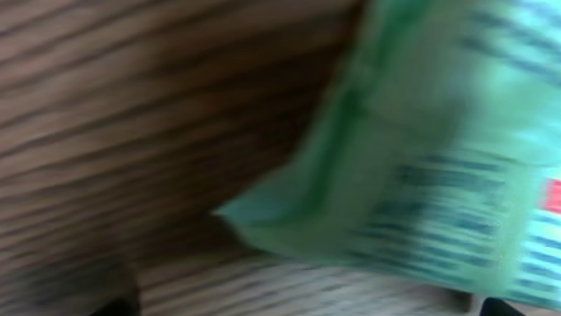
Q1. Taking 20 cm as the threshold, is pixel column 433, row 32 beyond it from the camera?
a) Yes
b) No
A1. b) No

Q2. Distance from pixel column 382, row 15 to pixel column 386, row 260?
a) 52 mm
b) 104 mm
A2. a) 52 mm

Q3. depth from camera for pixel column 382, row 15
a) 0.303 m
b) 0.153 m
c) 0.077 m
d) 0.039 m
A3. c) 0.077 m

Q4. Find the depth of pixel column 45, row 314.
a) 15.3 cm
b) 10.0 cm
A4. b) 10.0 cm

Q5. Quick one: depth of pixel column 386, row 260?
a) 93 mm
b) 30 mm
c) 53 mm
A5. a) 93 mm

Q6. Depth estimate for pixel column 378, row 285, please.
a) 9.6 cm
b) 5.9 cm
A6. a) 9.6 cm

